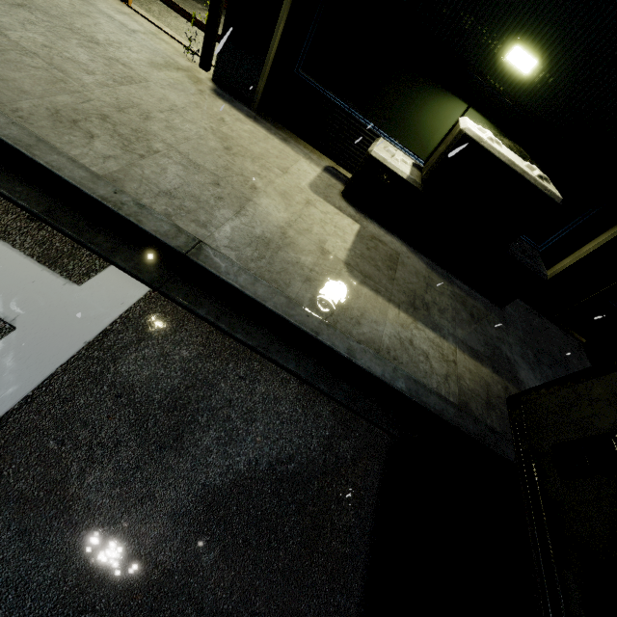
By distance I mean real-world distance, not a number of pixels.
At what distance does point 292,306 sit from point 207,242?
1235 mm

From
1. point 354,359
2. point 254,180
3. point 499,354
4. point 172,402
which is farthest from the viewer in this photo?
point 499,354

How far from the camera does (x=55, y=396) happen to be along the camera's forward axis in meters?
2.33

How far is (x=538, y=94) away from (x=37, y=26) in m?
7.73

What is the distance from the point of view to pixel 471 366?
4570mm

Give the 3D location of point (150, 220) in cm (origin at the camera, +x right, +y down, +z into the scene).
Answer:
(-172, -96, 336)

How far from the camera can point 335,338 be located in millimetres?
3594

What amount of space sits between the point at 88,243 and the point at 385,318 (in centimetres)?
358

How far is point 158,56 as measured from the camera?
18.9 feet

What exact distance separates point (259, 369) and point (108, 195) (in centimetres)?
247

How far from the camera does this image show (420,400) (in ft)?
12.0

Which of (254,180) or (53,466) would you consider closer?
(53,466)

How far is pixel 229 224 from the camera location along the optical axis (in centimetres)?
395

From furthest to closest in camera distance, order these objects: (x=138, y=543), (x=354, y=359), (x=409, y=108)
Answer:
(x=409, y=108) > (x=354, y=359) > (x=138, y=543)

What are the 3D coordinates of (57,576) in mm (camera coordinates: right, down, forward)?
(-1496, 1600, 1838)

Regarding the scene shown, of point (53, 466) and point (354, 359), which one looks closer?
point (53, 466)

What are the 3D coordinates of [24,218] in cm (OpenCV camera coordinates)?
(-279, -89, 303)

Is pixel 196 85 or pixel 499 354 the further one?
pixel 196 85

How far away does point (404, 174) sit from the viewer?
5.25 meters

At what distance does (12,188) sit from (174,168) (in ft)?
5.57

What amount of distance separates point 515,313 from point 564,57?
427 cm

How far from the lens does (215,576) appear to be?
2.16 metres

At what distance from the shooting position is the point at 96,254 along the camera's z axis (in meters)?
3.13
